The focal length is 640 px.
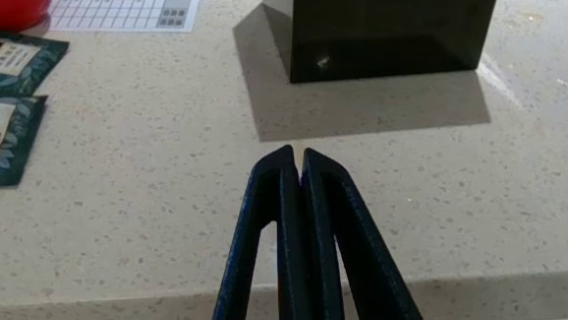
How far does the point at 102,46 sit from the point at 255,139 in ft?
0.533

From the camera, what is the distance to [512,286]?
1.008ft

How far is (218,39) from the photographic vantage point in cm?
48.5

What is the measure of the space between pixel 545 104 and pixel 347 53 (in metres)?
0.134

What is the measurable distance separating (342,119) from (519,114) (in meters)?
0.114

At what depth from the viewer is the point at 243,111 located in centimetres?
40.9

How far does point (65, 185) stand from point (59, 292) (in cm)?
7.9

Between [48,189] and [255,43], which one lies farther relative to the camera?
[255,43]

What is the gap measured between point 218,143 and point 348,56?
113 millimetres

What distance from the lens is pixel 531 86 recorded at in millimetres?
445

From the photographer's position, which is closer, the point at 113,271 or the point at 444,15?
the point at 113,271

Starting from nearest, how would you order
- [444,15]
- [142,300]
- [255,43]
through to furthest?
[142,300]
[444,15]
[255,43]

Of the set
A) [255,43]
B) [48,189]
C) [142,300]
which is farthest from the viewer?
[255,43]

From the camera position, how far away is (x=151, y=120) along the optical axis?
399 mm

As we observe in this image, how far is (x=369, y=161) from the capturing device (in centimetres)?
37.3

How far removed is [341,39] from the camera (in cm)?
42.3

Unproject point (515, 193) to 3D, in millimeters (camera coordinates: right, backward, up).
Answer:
(127, -354, -18)

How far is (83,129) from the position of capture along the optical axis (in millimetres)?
388

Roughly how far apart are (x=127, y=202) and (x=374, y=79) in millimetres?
201

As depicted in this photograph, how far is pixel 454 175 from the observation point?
36.5 centimetres

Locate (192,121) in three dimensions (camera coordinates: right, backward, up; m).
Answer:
(-0.058, -0.399, 0.024)

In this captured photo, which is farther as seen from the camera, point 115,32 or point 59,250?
point 115,32

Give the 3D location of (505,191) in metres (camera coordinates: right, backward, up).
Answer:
(0.122, -0.355, -0.017)
